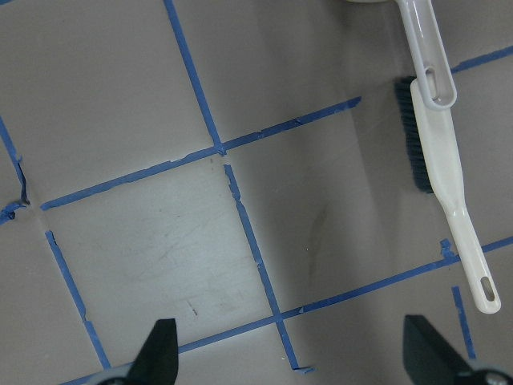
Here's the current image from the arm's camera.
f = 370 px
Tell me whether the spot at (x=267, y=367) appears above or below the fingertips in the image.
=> below
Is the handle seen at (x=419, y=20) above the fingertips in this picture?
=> yes
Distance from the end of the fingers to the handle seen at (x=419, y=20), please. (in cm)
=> 36.7
